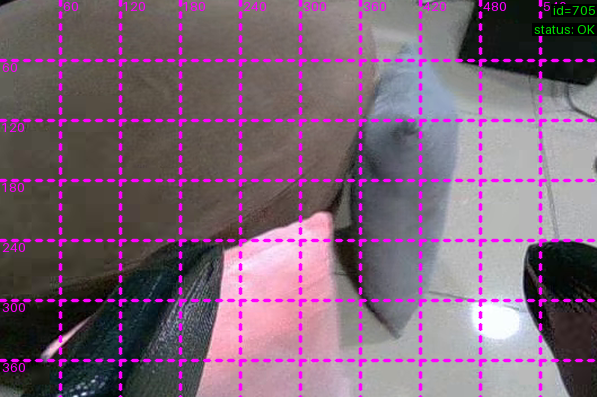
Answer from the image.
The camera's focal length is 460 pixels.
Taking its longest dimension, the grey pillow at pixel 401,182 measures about 17 inches.
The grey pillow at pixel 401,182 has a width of 5 inches.
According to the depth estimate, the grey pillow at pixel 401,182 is 23 inches from the camera.
